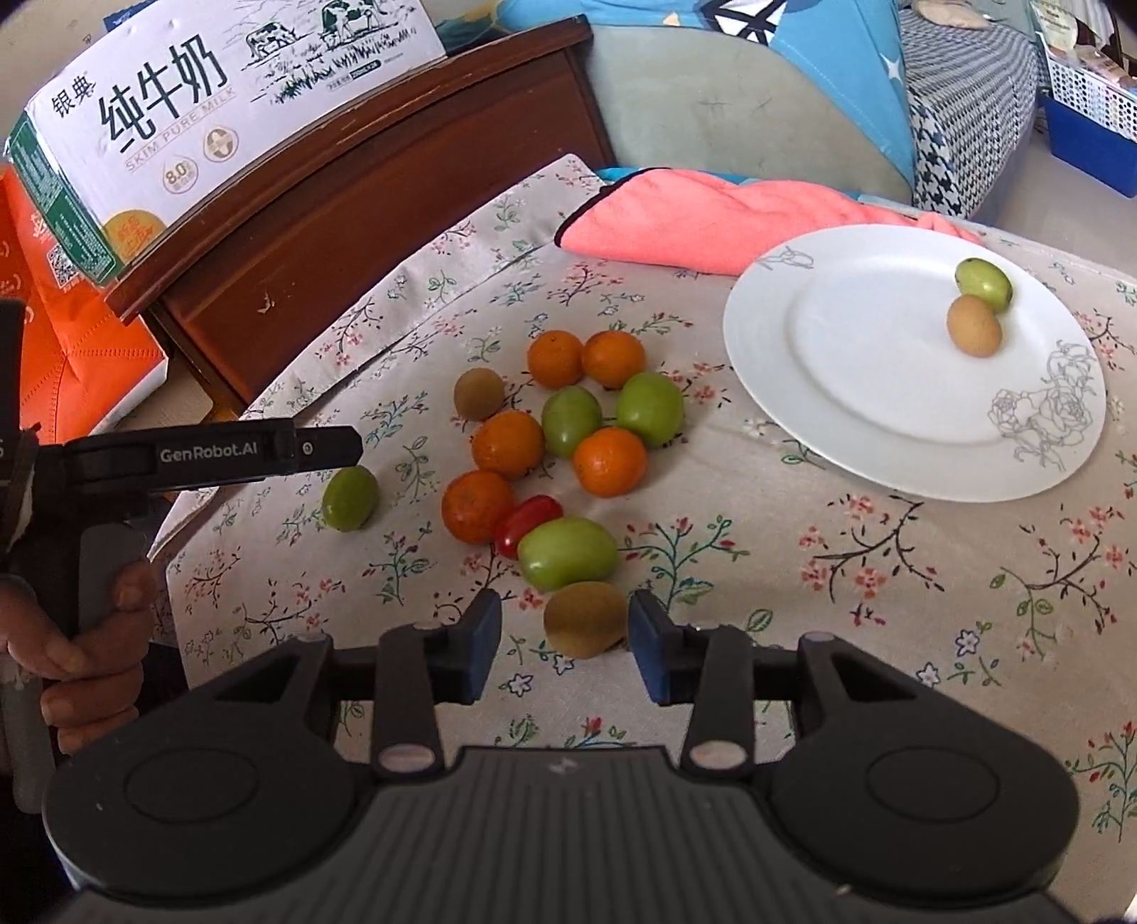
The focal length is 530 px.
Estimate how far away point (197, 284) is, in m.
0.31
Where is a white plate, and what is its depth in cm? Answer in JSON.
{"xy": [853, 441], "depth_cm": 18.5}
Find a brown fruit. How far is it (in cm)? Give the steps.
Position in the image: (585, 619)
Opposite edges: (585, 581), (585, 659)
Size in the image = 659 - 581 = 78 px
True size ≈ 2.7 cm
Distance from the camera = focal length × true size / size in the image = 530 × 2.7 / 78 = 18.3 cm
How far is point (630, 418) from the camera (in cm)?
22.2
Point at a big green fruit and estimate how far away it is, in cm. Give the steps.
Position in the image: (567, 553)
Opposite edges: (519, 562), (615, 542)
Size in the image = √((615 - 519)² + (562 - 542)²) = 98 px
True size ≈ 3.6 cm
Distance from the camera = focal length × true size / size in the image = 530 × 3.6 / 98 = 19.5 cm
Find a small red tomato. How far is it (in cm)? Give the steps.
Position in the image: (528, 516)
Opposite edges: (496, 549), (553, 498)
Size in the image = √((553 - 496)² + (549 - 498)²) = 76 px
True size ≈ 3.1 cm
Distance from the camera = focal length × true size / size in the image = 530 × 3.1 / 76 = 21.6 cm
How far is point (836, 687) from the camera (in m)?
0.07
